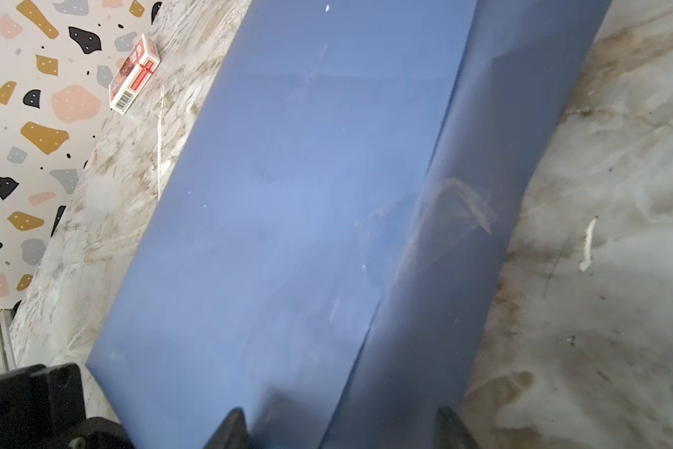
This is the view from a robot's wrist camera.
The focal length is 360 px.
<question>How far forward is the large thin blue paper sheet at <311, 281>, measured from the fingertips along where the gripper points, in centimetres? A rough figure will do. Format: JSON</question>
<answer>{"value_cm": 2}</answer>
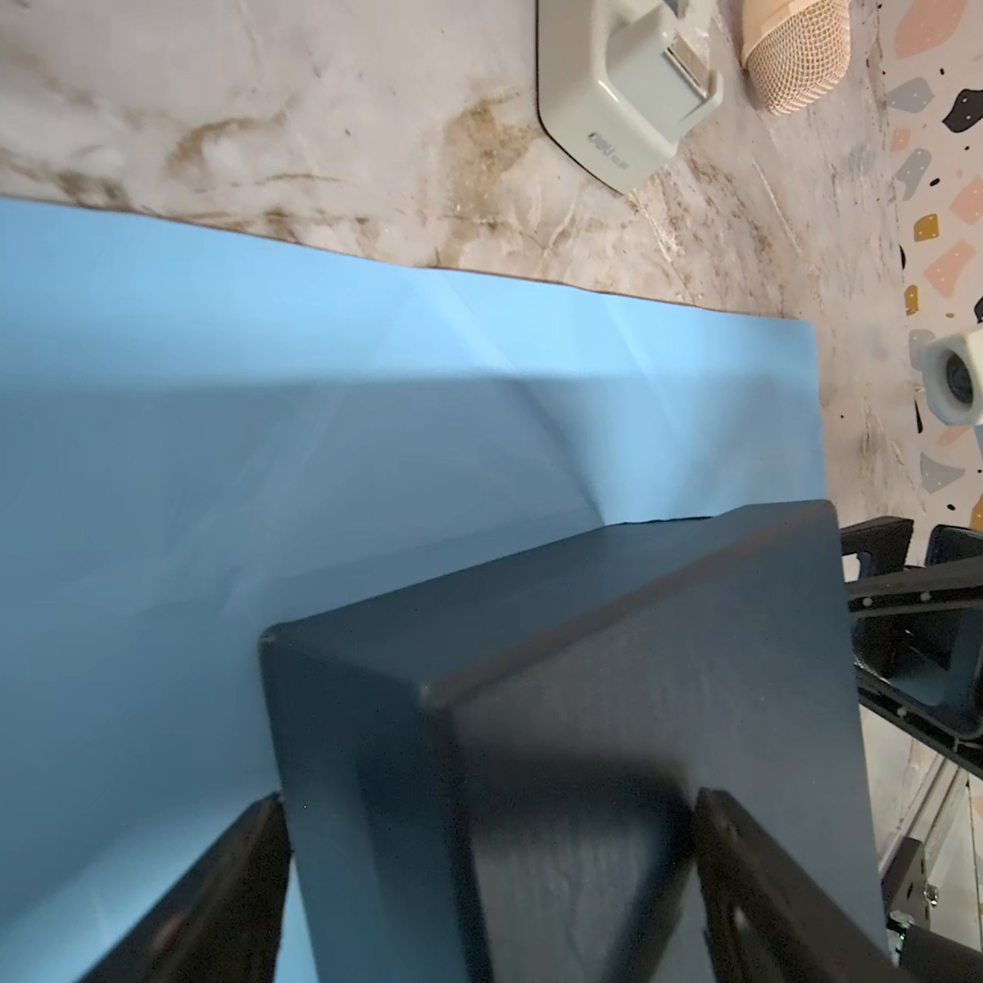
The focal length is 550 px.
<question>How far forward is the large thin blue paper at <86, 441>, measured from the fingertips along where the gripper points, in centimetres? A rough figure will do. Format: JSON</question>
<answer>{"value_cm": 4}</answer>
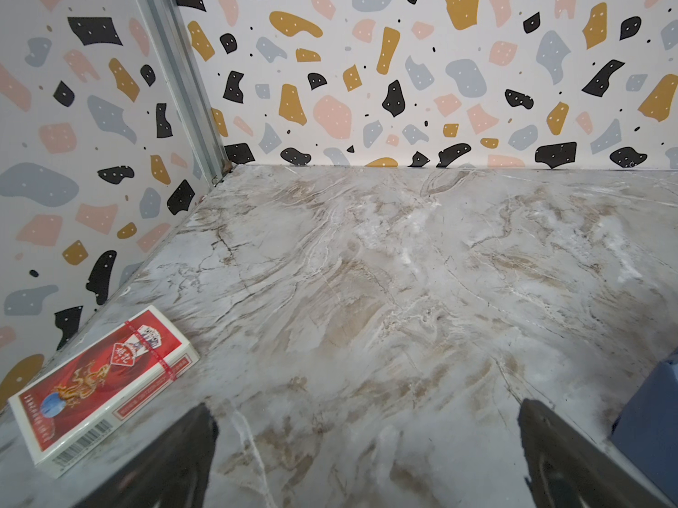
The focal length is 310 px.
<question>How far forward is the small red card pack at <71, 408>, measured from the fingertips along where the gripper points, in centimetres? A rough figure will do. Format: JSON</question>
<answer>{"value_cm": 7}</answer>
